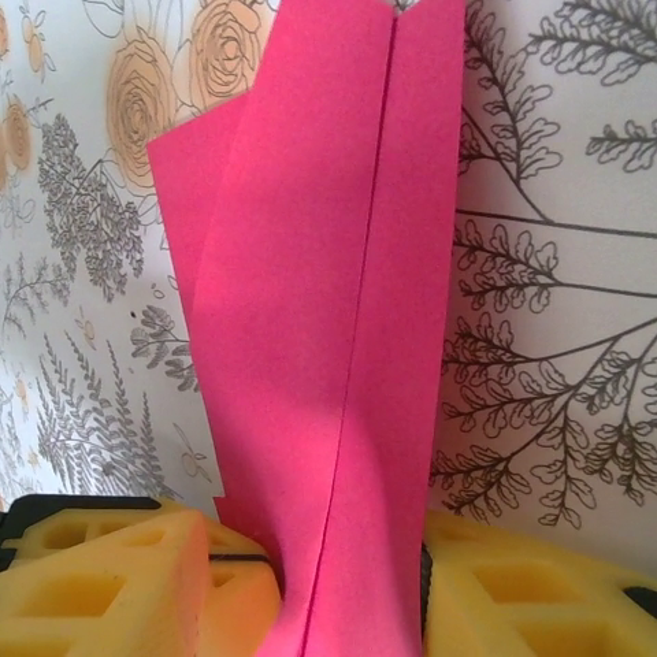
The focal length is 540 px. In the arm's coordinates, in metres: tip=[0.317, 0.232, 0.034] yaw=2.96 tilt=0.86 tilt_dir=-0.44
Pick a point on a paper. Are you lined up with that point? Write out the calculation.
Paper: pixel (288, 320)
Where the gripper would land if lowered straight down: (358, 499)
Gap right in the picture ≈ -0.020 m
Gap up in the picture ≈ 0.033 m
Picture right, in the arm's axes = (cos(yaw), sin(yaw)) = (cos(2.96), sin(2.96)) = (-0.984, 0.181)
Picture up, in the arm's axes = (-sin(yaw), cos(yaw)) = (-0.181, -0.984)
Move = gap right * picture right + gap up * picture up = -0.020 * (-0.984, 0.181) + 0.033 * (-0.181, -0.984) = (0.014, -0.036) m
New position = tip + move = (0.317, 0.232) + (0.014, -0.036) = (0.331, 0.196) m
Length of the move = sqrt(0.014^2 + (-0.036)^2) = 0.039 m
Lined up (within 0.02 m)? 0.039 >= 0.02, so no
